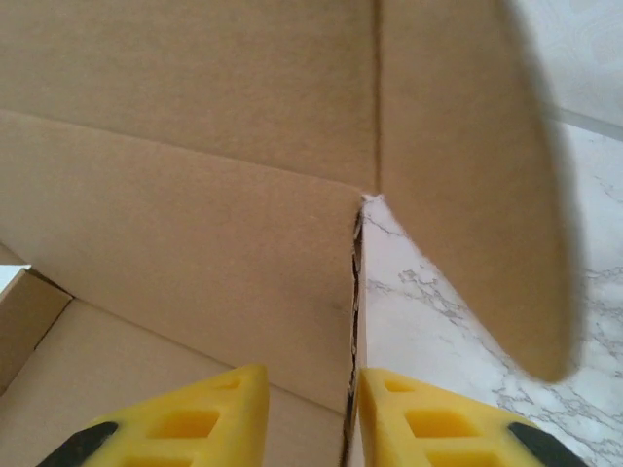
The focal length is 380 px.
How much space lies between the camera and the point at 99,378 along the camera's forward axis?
0.28 m

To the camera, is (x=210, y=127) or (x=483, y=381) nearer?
(x=210, y=127)

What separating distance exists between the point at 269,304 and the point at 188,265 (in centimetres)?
4.0

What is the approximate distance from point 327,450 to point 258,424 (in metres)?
0.18

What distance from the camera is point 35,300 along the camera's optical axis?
11.56 inches

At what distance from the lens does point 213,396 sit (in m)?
0.07

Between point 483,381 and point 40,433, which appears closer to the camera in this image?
point 483,381

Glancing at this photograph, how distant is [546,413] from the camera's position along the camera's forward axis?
0.23m

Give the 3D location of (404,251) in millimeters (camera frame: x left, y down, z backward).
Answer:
(-72, 11, -297)

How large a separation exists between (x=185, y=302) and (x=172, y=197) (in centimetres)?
9.7

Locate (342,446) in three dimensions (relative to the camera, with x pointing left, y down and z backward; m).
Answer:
(-0.019, 0.130, -0.236)

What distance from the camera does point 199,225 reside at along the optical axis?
135 millimetres

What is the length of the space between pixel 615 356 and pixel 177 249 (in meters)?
0.27

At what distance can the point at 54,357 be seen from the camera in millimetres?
300

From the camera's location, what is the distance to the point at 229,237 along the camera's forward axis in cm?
13.3

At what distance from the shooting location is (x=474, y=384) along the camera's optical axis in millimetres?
242

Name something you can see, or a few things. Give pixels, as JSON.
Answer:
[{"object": "edge-on cardboard wall", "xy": [352, 321]}]

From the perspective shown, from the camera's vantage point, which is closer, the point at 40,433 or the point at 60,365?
the point at 40,433
